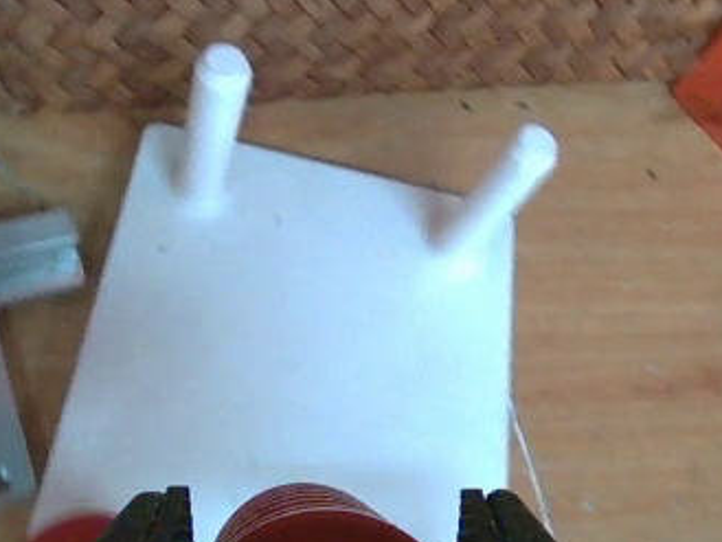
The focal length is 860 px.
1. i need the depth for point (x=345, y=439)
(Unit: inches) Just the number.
9.1
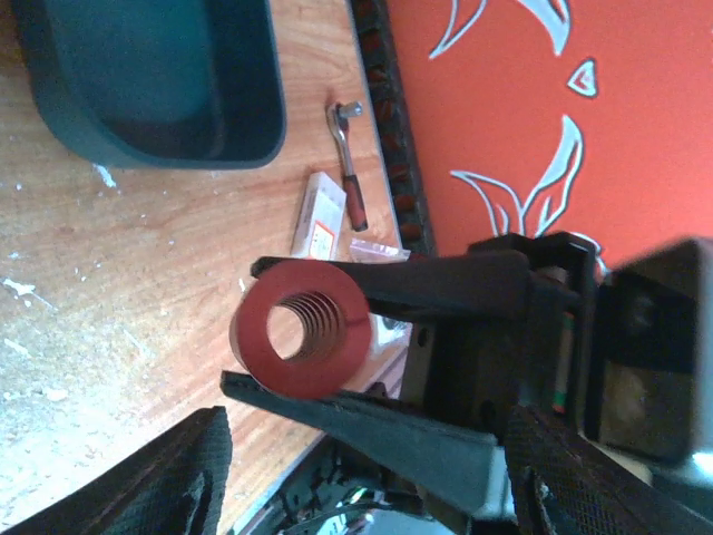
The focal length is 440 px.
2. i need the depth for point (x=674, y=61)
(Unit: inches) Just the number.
19.0
